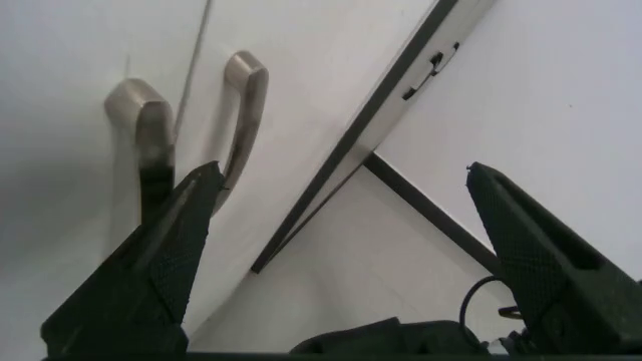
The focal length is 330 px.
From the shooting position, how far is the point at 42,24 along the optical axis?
8.4cm

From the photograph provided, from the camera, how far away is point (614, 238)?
86.6 cm
